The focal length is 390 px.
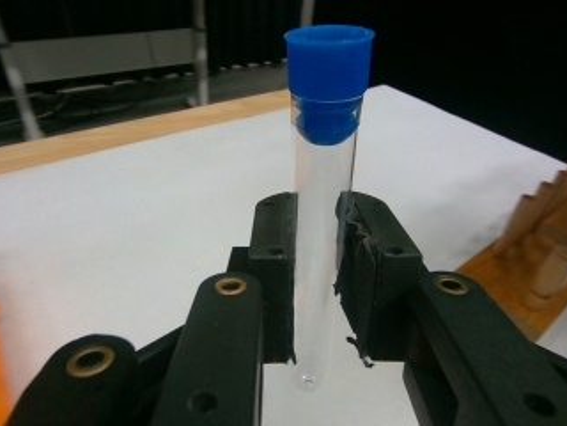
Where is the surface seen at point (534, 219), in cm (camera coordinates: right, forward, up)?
(19.5, 29.9, -0.5)

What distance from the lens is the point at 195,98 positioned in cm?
200.4

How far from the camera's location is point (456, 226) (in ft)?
1.170

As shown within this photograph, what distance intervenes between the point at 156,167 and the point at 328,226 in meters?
0.344

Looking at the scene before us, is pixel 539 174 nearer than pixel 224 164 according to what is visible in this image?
No

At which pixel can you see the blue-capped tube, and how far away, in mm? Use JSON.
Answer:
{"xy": [326, 178], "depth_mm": 71}

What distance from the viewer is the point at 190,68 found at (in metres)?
2.243

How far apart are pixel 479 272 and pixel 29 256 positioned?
33.6cm

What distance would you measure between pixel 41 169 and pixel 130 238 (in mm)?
143

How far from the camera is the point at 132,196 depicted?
34.9cm

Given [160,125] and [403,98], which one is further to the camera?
[403,98]

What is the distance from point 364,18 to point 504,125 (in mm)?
609

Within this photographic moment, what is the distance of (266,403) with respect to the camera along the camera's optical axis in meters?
0.212

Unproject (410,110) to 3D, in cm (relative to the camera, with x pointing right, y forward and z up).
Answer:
(18.7, 56.9, 15.1)

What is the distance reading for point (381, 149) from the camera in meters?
0.463

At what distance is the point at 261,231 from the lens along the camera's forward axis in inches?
3.32

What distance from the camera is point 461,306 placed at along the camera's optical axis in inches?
2.60

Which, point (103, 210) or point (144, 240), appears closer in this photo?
point (144, 240)
